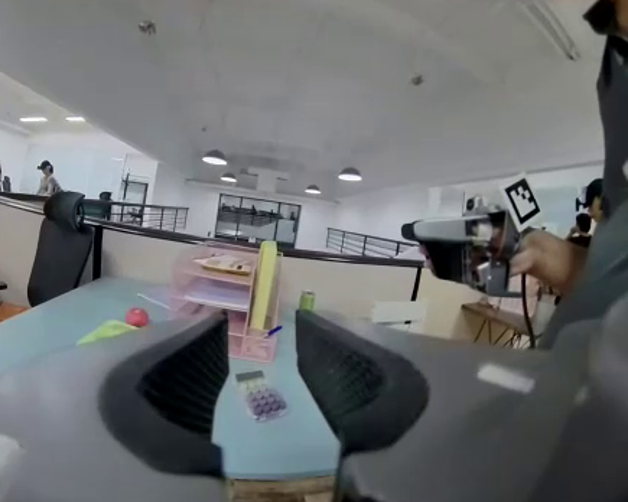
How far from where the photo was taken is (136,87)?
2.01 meters

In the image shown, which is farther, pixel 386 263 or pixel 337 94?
pixel 337 94

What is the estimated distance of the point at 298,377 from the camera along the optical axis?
23.40 inches

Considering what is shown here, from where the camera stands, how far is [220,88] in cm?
290.6

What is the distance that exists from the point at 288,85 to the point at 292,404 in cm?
398.2

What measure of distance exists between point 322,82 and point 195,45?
207.9 centimetres

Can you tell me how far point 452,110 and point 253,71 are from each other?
3.36 meters

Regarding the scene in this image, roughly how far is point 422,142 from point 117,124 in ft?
17.94

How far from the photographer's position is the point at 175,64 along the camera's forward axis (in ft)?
6.98

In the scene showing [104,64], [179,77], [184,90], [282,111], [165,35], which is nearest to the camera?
[104,64]

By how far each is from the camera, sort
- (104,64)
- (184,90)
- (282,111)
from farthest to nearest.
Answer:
(282,111) → (184,90) → (104,64)

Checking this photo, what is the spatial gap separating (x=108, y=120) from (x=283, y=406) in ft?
12.54

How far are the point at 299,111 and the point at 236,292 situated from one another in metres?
4.20

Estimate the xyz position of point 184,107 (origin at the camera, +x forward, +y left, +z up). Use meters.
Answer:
(3.366, 2.666, 3.011)

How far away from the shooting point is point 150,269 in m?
0.89

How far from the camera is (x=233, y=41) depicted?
1908 mm

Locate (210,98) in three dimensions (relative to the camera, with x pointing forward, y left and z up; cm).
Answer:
(318.0, 191.6, 292.9)

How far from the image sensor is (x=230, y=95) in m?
3.14

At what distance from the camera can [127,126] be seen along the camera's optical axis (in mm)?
2303

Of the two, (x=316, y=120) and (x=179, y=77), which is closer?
(x=179, y=77)

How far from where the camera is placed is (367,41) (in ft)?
6.56

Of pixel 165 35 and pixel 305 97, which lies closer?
pixel 165 35

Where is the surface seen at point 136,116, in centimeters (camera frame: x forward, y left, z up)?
(236.7, 291.3, 219.7)
